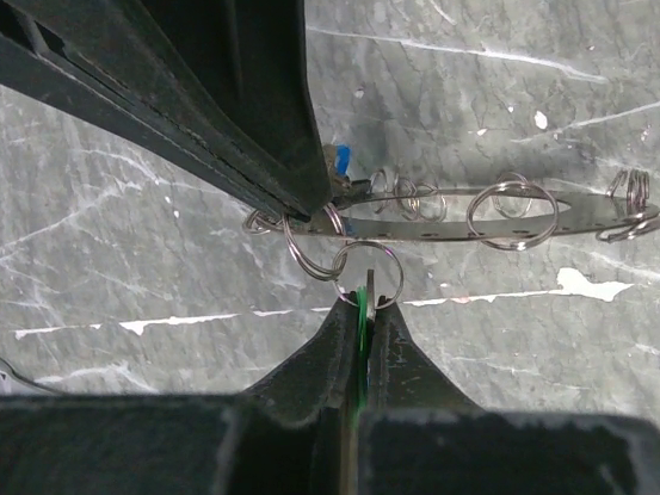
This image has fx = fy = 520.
What depth would a depth sensor at the camera report for the surface at (560,18)? (Unit: cm) Just the number.
22.4
The surface at (136,104) closer than 14 centimeters to the lens? True or false?
True.
Tell me which of the surface at (183,92) and the surface at (161,298) sits nearer to the lens.
surface at (183,92)
